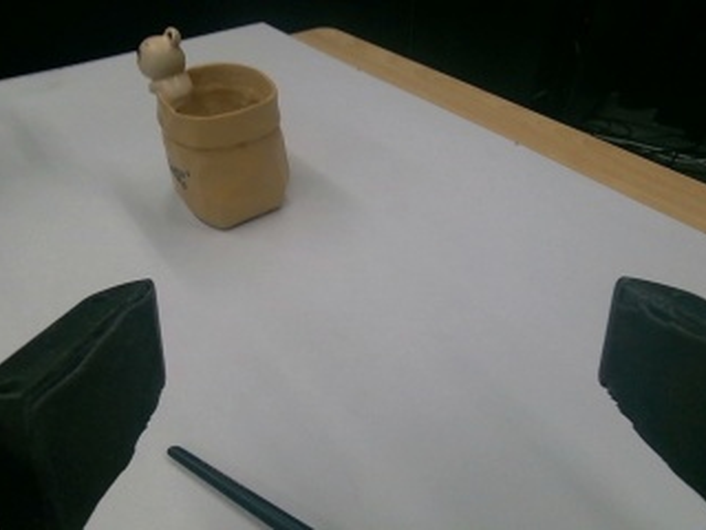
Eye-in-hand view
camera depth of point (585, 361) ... 0.235 m.
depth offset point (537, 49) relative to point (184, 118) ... 1.145 m.
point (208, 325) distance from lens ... 0.245 m.
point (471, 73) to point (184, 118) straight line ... 1.395 m.
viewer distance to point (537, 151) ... 0.416 m.
